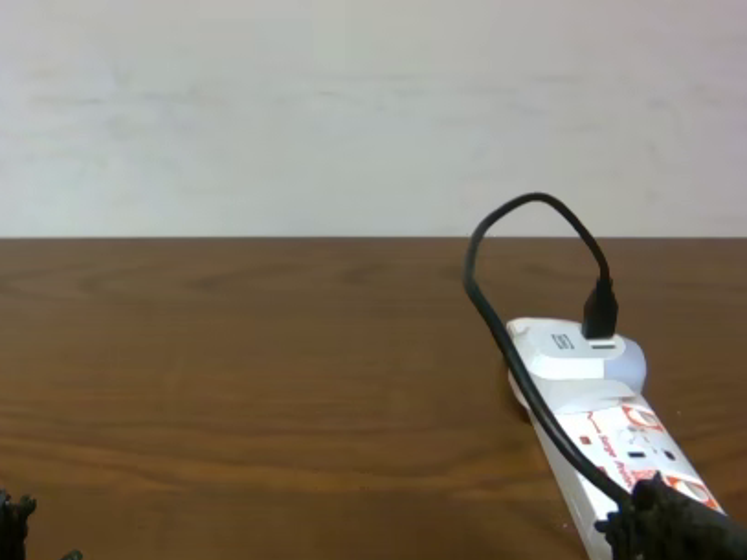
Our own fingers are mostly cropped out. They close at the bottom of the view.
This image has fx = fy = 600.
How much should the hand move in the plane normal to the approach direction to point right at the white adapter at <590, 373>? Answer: Shift 6.1 inches to the right and 3.5 inches down.
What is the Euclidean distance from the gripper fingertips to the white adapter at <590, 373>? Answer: That's about 11.2 inches.
